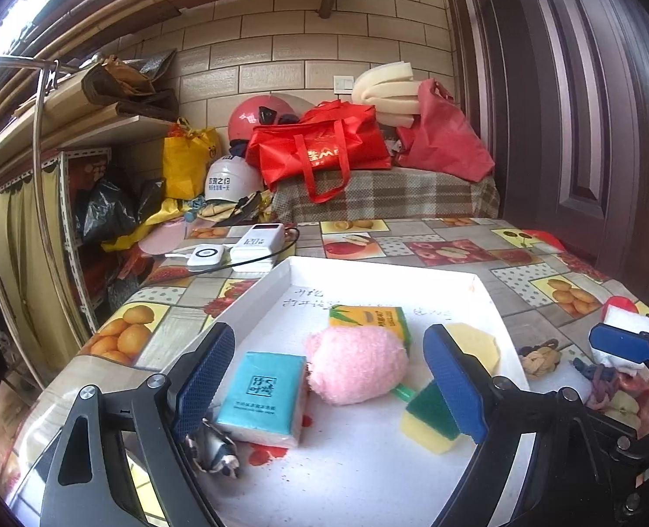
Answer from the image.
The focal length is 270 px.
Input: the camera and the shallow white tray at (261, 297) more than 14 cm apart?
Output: Yes
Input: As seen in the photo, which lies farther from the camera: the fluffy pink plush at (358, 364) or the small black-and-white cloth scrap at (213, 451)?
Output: The fluffy pink plush
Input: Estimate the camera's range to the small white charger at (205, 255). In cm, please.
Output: 43.5 cm
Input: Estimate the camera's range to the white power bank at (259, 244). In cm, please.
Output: 41.8 cm
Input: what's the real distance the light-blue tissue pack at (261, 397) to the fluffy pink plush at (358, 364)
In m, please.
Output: 0.068 m
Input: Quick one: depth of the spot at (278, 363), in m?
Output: 0.185 m
